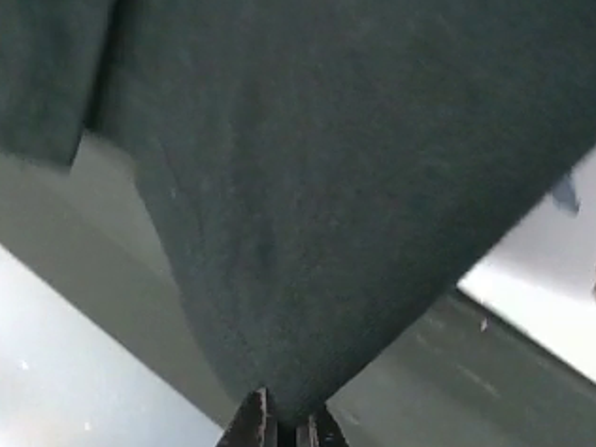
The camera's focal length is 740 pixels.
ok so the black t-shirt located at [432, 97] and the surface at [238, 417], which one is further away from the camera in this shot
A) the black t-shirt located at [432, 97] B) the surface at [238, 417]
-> A
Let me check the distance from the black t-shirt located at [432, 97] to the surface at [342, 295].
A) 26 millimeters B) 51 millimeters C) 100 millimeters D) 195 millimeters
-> B
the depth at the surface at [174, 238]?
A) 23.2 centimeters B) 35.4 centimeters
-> A
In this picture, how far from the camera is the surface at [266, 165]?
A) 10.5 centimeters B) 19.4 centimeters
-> B
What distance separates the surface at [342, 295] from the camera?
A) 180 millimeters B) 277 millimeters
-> A
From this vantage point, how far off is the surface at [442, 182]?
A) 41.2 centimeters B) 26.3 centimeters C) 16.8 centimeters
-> C
